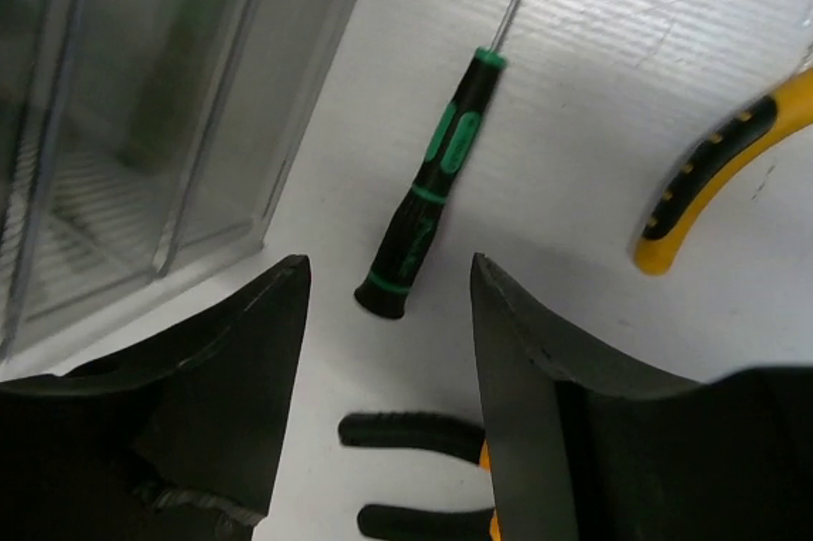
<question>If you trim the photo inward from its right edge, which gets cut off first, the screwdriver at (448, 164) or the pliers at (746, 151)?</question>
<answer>the pliers</answer>
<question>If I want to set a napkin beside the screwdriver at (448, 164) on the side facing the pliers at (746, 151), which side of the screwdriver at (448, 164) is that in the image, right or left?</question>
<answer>right</answer>
